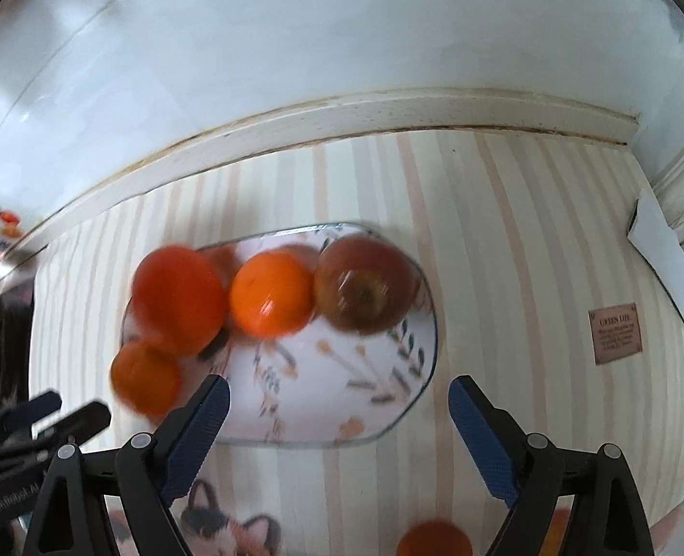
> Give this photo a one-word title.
Fruit
> Range to the surface at (366, 496) in mm? Number only.
182
> So which is further, the surface at (255, 144) or the mandarin at (271, 294)?
surface at (255, 144)
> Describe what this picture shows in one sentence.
A black gripper with blue pads is held over a striped surface where round red and orange fruits sit on a white patterned plate, with more orange fruit near the bottom edge.
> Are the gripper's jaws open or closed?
Open, holding nothing
> Of the two, the apple at (364, 284) and the plate at (340, 393), which one is farther back?
plate
